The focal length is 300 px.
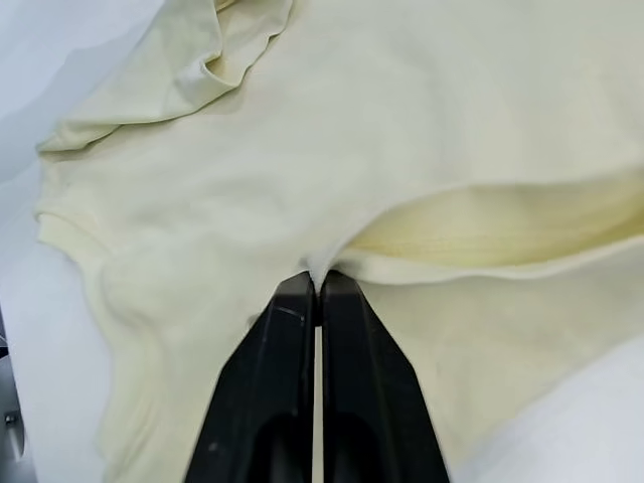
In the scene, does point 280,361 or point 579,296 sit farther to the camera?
point 579,296

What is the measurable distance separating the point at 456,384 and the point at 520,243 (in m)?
0.055

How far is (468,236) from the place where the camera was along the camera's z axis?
11.0 centimetres

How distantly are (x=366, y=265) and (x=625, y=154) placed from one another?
0.101 metres

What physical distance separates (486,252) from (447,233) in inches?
0.59

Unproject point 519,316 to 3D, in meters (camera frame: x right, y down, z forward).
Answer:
(0.068, 0.020, 0.105)

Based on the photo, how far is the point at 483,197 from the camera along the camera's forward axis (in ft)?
0.363

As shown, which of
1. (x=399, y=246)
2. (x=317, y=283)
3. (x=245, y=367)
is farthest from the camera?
(x=399, y=246)

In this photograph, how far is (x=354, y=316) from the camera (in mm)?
70

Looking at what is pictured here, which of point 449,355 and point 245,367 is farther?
point 449,355

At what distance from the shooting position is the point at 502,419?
105 mm

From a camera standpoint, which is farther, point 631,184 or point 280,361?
point 631,184

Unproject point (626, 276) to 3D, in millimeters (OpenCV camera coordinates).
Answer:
(101, 6, 100)

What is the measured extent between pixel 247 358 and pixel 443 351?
7.5cm

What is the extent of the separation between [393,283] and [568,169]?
0.248 feet

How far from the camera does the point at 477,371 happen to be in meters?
0.106

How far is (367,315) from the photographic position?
0.071 meters

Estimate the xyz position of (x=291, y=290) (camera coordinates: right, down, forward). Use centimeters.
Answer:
(-0.8, 0.8, 7.9)

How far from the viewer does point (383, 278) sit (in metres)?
0.106

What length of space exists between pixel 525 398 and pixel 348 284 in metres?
0.077

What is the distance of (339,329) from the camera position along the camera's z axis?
67 millimetres

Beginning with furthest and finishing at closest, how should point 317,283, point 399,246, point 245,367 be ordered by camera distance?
1. point 399,246
2. point 317,283
3. point 245,367

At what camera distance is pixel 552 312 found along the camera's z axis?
0.343 feet
